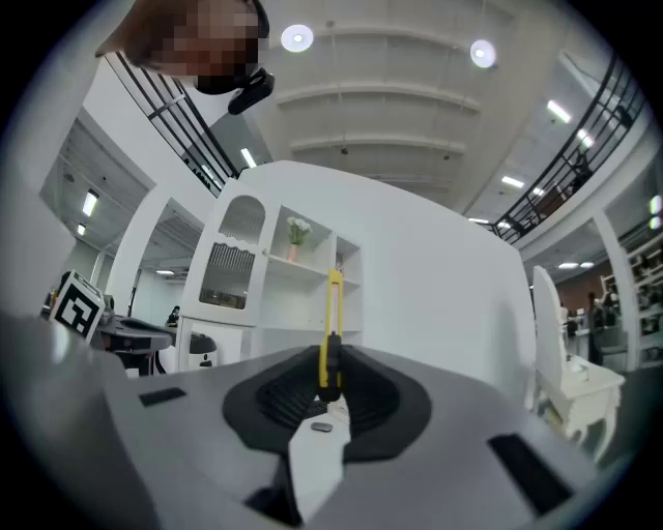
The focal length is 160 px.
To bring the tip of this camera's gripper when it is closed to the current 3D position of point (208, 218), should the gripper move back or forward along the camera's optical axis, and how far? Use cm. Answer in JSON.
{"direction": "forward", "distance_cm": 42.6}

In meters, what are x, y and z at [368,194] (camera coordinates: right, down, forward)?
(0.416, -0.830, 1.685)

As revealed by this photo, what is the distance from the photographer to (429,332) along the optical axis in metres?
1.066

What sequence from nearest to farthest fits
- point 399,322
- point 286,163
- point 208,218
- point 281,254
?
point 208,218, point 281,254, point 399,322, point 286,163

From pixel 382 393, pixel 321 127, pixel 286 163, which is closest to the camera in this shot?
pixel 382 393

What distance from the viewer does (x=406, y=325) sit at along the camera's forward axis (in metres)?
1.106

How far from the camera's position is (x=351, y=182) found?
1799 mm

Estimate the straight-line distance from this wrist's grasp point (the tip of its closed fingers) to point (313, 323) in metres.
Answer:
0.899

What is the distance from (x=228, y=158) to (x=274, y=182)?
40.05 inches

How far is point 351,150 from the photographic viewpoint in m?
3.866

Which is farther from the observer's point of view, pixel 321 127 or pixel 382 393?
pixel 321 127

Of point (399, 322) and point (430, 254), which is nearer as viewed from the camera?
point (399, 322)

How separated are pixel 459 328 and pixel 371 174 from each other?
193.34 inches

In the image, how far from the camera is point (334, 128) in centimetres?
337.2

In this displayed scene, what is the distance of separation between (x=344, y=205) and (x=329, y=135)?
3.499m

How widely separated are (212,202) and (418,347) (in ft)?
8.866

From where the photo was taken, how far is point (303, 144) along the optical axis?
3763mm

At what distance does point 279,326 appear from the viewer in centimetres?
66.5

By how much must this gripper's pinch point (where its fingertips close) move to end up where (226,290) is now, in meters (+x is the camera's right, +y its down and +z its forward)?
(-0.409, 0.043, 0.439)

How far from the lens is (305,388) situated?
8.5 centimetres

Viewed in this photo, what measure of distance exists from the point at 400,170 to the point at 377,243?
14.234ft

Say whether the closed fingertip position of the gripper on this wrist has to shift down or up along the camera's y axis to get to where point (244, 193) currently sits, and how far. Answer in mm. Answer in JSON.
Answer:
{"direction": "up", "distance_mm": 409}

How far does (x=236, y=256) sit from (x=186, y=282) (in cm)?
22.0

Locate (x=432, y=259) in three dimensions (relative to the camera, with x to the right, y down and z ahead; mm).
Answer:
(923, -62, 1297)

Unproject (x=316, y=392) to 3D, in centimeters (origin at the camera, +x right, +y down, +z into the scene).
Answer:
(-1.2, 9.5, 9.8)

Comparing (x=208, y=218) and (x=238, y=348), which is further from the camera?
(x=238, y=348)

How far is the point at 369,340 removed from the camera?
1.096m
